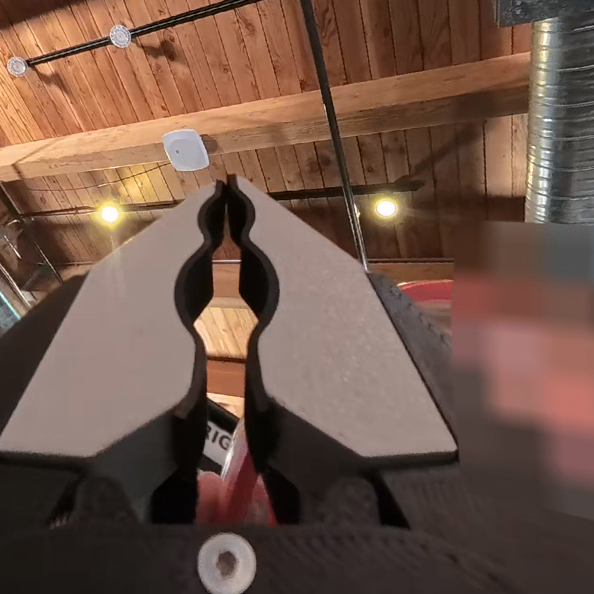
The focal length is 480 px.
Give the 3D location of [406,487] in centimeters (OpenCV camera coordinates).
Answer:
(1.3, 2.3, 6.7)

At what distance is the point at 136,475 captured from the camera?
0.070m

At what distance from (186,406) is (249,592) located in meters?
0.026

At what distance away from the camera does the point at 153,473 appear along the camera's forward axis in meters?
0.073

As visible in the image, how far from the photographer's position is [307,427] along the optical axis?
71mm

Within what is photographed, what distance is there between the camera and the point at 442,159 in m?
2.745

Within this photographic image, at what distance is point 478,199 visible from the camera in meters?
2.870

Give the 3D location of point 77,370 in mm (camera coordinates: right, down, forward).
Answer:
(-35, 11, 73)

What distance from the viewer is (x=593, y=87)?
61.30 inches

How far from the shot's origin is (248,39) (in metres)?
2.472

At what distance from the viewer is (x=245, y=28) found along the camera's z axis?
2437 millimetres

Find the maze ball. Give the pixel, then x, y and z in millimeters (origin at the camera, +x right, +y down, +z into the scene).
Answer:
(239,484), at (-21, 58, 163)
